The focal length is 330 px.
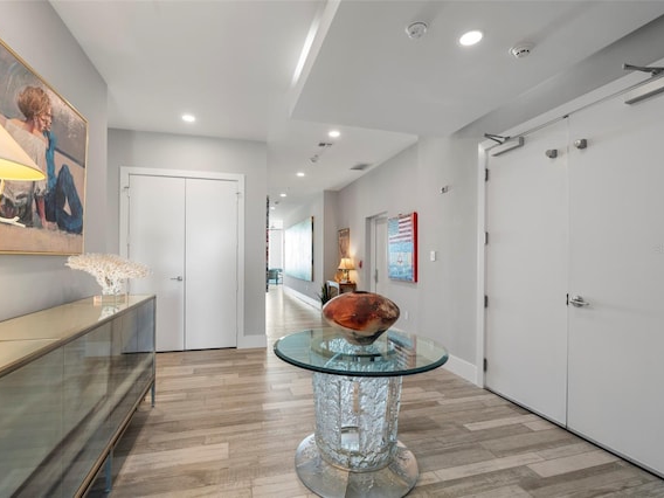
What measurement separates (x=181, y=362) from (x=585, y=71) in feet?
15.0

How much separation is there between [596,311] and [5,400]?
309 centimetres

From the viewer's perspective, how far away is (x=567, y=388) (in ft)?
8.07

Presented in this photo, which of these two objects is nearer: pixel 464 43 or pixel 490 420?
pixel 464 43

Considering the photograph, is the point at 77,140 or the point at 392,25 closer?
the point at 392,25

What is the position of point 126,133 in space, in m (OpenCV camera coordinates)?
(-2.60, -1.46, 4.10)

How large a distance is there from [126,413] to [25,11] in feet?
7.96

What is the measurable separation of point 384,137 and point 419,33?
264 cm

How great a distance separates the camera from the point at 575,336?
242 centimetres

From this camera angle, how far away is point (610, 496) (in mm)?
1783

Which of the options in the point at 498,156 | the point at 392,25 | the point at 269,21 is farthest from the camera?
the point at 498,156

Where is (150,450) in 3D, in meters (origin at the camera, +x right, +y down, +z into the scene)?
(-1.17, 1.29, 2.08)

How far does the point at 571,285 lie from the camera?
8.04 ft

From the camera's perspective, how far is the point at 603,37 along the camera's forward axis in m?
2.04

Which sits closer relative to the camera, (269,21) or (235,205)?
(269,21)

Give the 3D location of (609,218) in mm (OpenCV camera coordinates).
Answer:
(1796, -202, 2196)

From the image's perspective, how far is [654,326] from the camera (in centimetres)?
198

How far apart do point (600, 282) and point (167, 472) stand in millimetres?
2969

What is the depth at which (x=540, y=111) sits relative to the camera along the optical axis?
269cm

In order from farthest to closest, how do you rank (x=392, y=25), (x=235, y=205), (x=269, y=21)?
(x=235, y=205), (x=269, y=21), (x=392, y=25)

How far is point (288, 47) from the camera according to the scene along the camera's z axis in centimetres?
252

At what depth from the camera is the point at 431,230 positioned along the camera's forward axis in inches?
157

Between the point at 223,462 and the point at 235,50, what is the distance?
289cm
